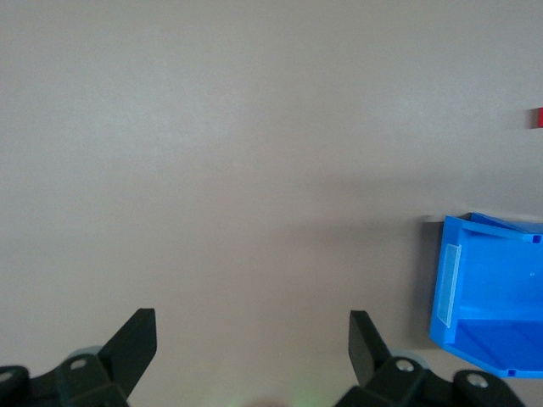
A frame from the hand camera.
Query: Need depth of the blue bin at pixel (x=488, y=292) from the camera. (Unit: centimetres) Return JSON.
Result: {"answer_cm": 65.5}
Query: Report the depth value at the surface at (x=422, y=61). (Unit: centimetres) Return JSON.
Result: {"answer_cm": 57.8}
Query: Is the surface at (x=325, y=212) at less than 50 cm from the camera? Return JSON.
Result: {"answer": false}
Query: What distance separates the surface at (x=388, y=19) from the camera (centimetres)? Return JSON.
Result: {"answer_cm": 56.5}
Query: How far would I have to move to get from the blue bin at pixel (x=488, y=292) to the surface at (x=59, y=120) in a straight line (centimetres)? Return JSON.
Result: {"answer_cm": 88.2}
